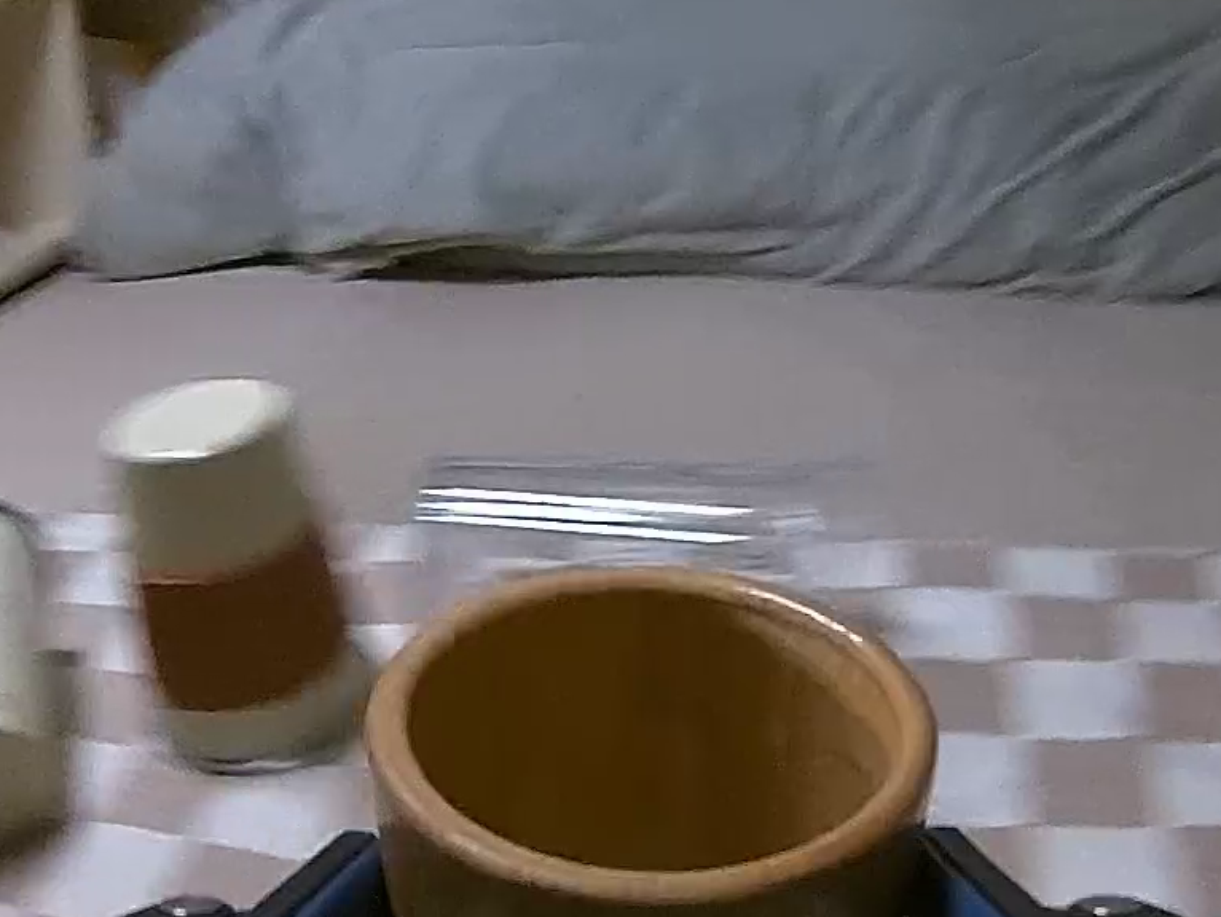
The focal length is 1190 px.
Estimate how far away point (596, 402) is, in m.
0.76
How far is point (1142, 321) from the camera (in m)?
0.85
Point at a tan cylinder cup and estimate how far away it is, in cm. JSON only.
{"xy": [646, 791], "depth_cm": 15.6}
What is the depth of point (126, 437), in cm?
32.8
